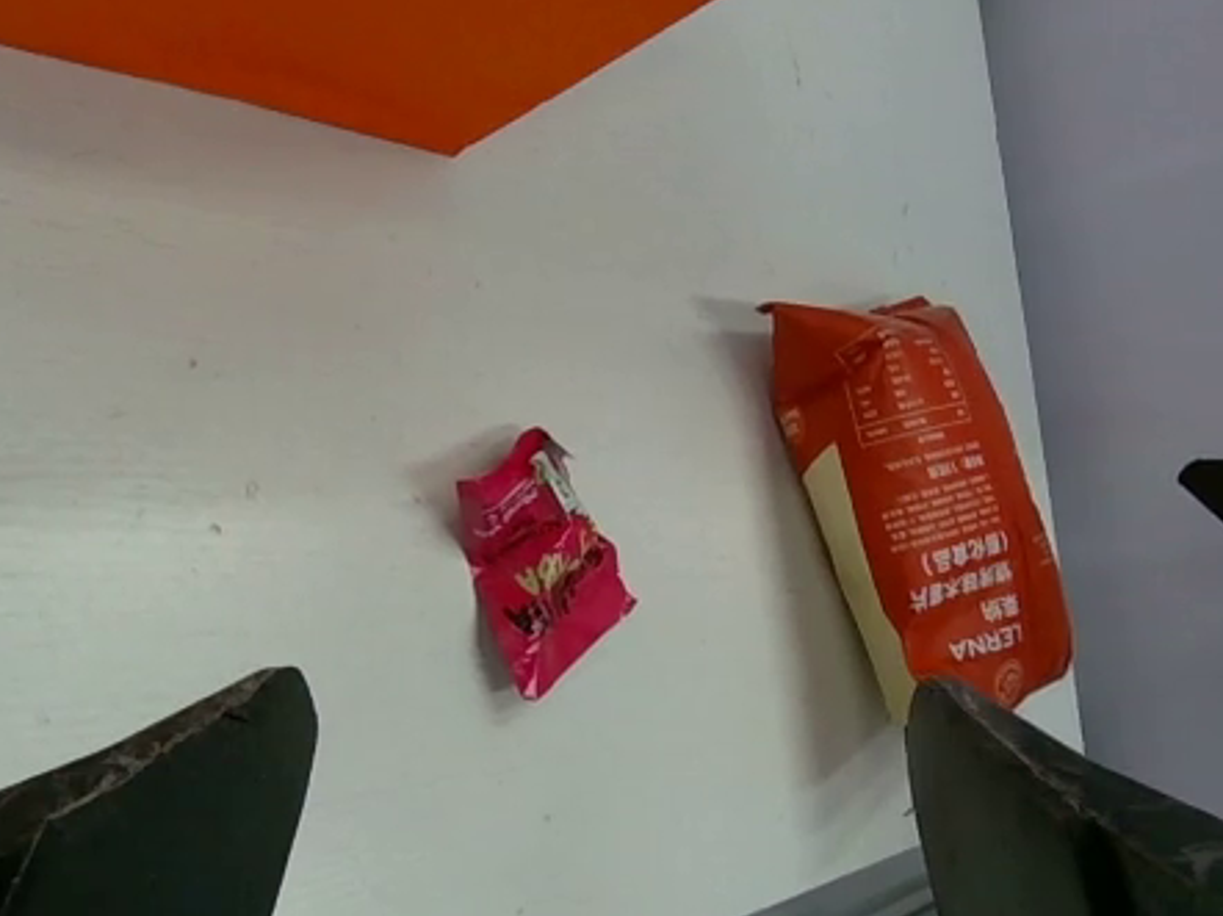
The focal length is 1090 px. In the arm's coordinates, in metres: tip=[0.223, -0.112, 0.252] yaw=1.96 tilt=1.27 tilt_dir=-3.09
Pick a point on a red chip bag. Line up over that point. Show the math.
Red chip bag: at (889, 410)
Spot straight below the gripper: (16, 765)
Gap right in the picture ≈ 0.345 m
Gap up in the picture ≈ 0.188 m
Picture right, in the arm's axes = (cos(yaw), sin(yaw)) = (cos(1.96), sin(1.96)) = (-0.379, 0.925)
Picture up, in the arm's axes = (-sin(yaw), cos(yaw)) = (-0.925, -0.379)
Move = gap right · picture right + gap up · picture up = 0.345 · (-0.379, 0.925) + 0.188 · (-0.925, -0.379) = (-0.305, 0.248) m
Goal = tip + move = (0.223, -0.112) + (-0.305, 0.248) = (-0.082, 0.136) m
Distance to move = √((-0.305)² + 0.248²) = 0.393 m
Lined up to begin with (within 0.02 m)? 0.393 ≥ 0.02, so no
